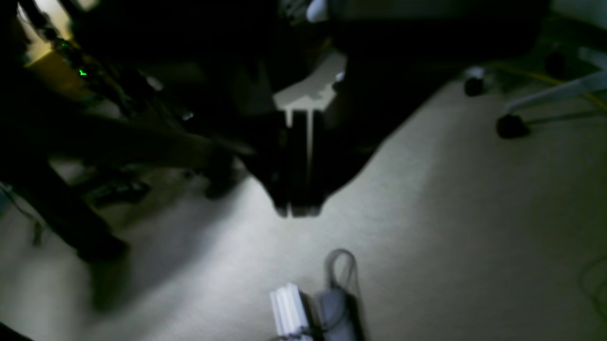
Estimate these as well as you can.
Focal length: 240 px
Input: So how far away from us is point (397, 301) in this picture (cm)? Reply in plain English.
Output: That's 62.7 centimeters.
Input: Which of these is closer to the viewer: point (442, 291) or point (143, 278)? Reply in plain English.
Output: It looks like point (442, 291) is nearer.
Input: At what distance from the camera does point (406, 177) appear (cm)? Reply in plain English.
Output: 87.4 centimeters, roughly.
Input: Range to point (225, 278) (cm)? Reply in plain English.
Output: Approximately 83.9 centimeters.
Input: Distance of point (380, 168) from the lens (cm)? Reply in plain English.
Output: I'd estimate 94.0 centimeters.
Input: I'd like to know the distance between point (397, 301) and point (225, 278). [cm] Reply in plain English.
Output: About 53.9 centimeters, straight-line.
